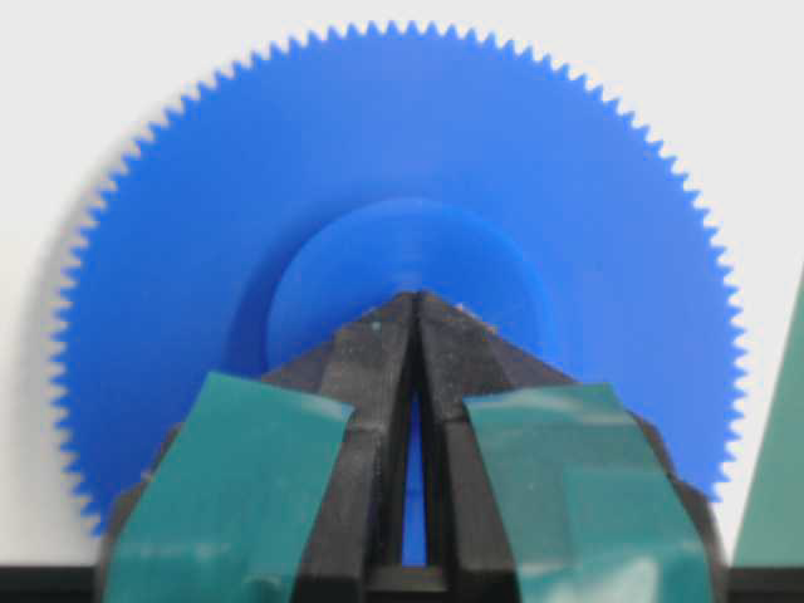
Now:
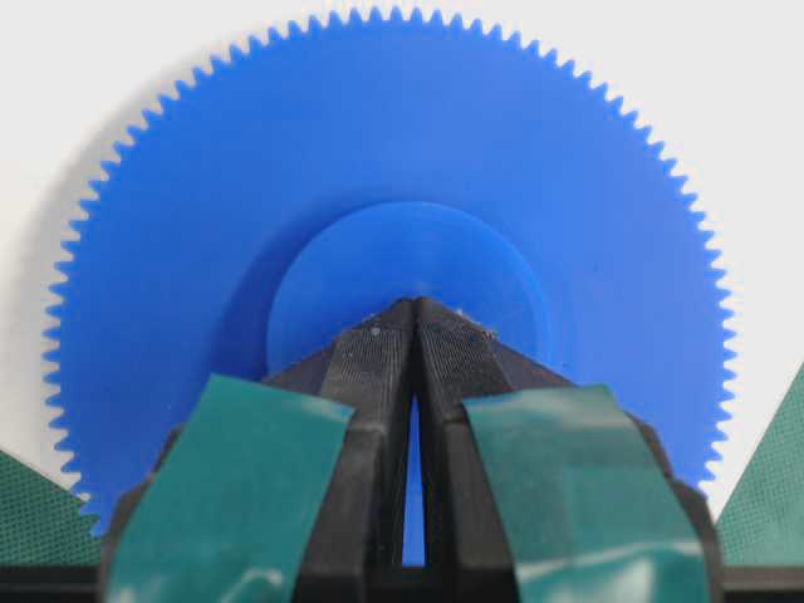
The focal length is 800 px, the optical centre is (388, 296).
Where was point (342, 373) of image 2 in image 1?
moved
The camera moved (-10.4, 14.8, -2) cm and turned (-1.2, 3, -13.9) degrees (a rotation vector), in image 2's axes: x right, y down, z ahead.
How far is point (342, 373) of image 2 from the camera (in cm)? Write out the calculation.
Match in image 1: it moved, so can't triangulate
Depth ≈ 10.8 cm
